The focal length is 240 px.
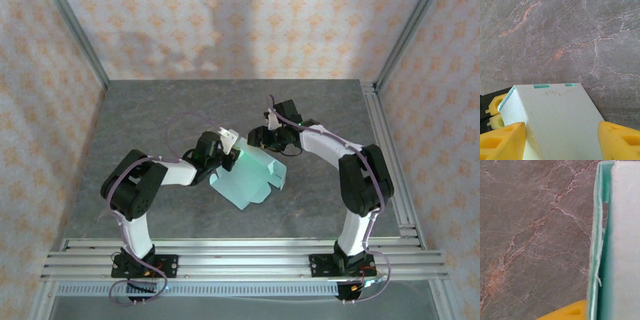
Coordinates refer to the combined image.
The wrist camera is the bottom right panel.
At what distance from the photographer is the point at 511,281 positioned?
150mm

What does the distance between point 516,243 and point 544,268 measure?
0.024 m

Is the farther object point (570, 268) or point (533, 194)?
point (533, 194)

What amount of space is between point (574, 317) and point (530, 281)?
2.96 inches

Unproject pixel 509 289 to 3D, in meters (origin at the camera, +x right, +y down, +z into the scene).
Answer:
(-0.028, 0.028, 0.148)

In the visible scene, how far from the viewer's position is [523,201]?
0.572 feet

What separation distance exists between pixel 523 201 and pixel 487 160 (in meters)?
0.049

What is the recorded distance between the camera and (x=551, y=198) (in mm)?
175

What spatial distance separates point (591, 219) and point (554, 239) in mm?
29

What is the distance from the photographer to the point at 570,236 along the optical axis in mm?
161

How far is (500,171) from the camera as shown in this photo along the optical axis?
0.613ft

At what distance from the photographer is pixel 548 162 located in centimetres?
19.0

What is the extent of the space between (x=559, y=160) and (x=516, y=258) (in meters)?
0.085

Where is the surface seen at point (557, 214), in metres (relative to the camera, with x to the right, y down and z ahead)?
(-0.001, -0.017, 0.169)

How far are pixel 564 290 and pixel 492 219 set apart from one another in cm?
6.8

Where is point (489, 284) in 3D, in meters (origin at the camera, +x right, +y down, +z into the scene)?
(-0.040, 0.025, 0.150)

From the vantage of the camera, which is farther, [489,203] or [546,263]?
[489,203]

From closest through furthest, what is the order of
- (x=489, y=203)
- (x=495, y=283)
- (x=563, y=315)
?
(x=563, y=315), (x=495, y=283), (x=489, y=203)

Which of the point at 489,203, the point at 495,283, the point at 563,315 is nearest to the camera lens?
the point at 563,315

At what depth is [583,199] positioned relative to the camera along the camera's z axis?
174 millimetres

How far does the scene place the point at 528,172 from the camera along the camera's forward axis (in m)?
0.186

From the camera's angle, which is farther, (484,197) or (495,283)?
(484,197)

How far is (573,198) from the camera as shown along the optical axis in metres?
0.174
